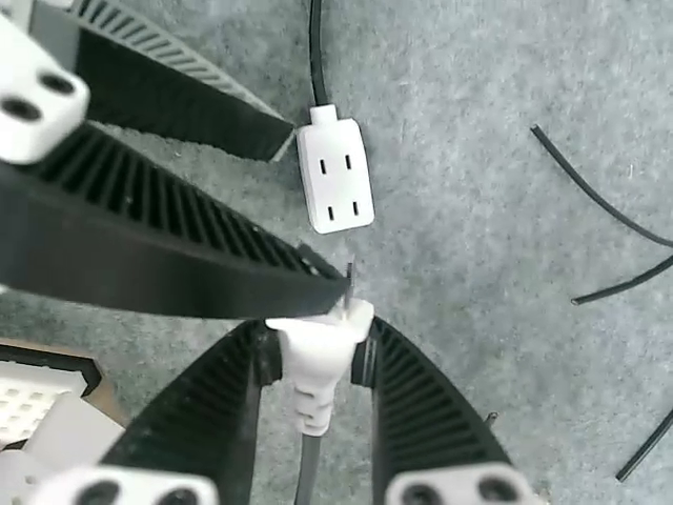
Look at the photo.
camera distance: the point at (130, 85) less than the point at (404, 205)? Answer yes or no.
Yes
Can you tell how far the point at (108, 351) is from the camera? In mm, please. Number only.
248
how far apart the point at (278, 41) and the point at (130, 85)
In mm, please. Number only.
118
